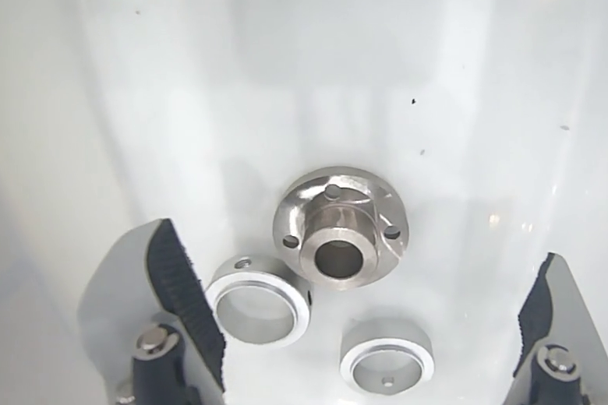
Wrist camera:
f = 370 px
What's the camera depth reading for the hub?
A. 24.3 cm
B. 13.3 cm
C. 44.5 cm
B.
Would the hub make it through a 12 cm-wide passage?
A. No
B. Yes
B.
